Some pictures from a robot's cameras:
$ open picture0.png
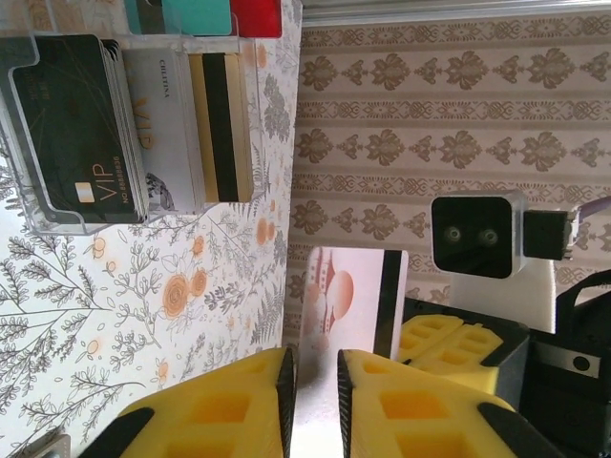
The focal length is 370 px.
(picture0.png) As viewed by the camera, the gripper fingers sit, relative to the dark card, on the right.
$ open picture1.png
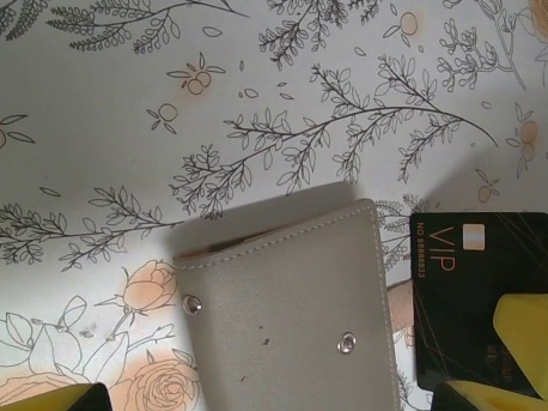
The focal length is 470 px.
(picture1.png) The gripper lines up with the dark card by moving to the right.
